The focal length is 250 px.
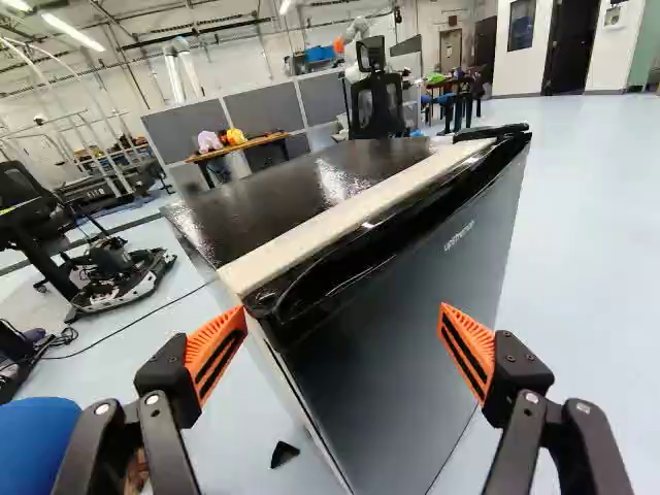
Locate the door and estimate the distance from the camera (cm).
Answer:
[414,320], 26.9 cm

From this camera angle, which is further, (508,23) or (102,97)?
(508,23)

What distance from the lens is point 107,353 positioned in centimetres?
134.5

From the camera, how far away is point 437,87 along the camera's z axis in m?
4.803

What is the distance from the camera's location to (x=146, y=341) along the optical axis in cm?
135.5

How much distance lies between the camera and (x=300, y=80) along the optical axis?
2.752 meters

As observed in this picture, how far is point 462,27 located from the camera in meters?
6.427

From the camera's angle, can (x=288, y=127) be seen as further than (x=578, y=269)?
Yes

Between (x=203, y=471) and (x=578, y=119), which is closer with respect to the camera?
(x=203, y=471)

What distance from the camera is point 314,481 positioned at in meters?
0.710

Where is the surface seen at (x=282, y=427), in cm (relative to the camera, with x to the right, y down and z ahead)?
(-20.5, 59.2, 85.5)

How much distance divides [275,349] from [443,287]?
0.219 metres

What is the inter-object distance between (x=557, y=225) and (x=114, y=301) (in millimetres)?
2920

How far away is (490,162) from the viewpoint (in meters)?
0.320

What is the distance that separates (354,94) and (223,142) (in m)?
1.466

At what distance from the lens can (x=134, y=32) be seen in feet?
13.508

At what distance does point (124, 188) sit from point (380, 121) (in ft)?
14.177

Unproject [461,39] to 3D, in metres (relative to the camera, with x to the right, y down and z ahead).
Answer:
(3.267, -5.920, 6.537)
